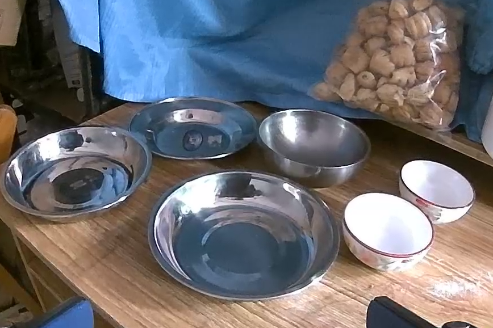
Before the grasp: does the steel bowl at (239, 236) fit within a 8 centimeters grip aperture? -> no
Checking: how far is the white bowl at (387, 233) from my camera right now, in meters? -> 0.38 meters
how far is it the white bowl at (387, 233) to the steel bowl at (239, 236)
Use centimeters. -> 14 centimeters
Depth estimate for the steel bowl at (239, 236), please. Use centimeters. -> 39 centimeters
